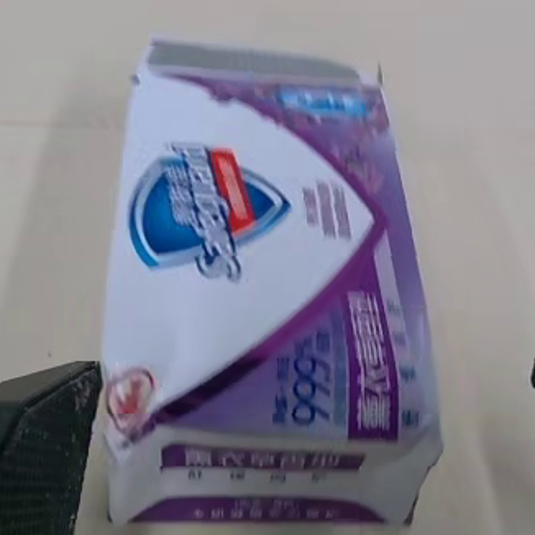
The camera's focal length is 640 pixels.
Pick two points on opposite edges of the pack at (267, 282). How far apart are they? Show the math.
Real size ≈ 5.4 cm
Edge pixels: (107, 281), (421, 283)
Size in the image = √((421 − 107)² + (283 − 281)²) = 314 px
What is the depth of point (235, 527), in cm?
11.6
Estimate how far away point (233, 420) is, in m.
0.096
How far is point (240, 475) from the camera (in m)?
0.103
